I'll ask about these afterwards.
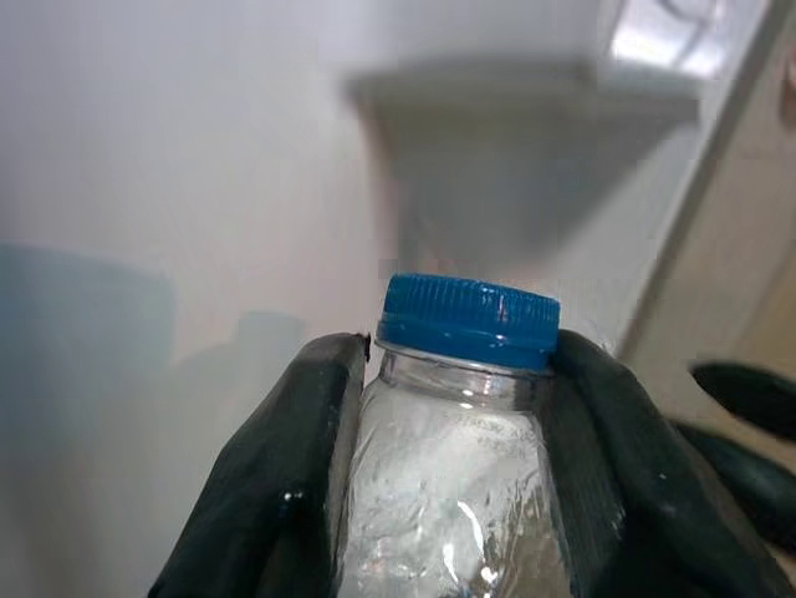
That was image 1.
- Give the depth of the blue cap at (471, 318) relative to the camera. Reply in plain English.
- Looks like 3.2 inches.
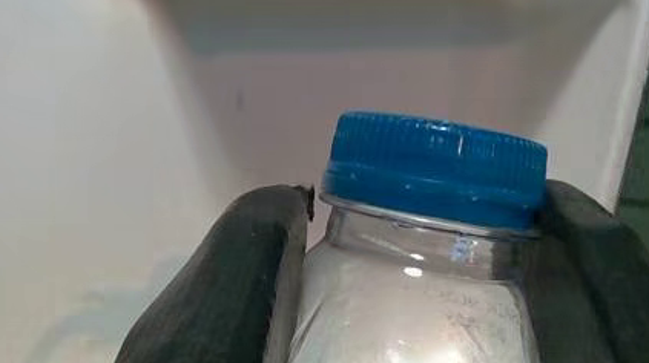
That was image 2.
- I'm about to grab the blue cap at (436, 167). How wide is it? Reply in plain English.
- About 0.5 inches, judging by the image.
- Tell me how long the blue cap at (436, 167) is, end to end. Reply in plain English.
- It comes to about 1.2 inches.
